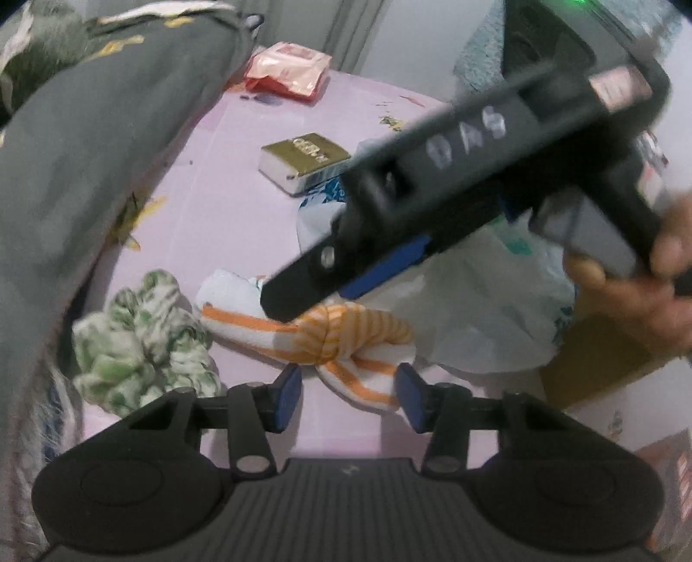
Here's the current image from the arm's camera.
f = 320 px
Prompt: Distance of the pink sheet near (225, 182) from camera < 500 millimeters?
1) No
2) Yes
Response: 2)

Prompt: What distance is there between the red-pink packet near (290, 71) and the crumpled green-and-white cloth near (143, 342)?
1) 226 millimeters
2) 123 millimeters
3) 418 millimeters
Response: 3)

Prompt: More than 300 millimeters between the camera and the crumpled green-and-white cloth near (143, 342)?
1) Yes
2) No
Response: 2)

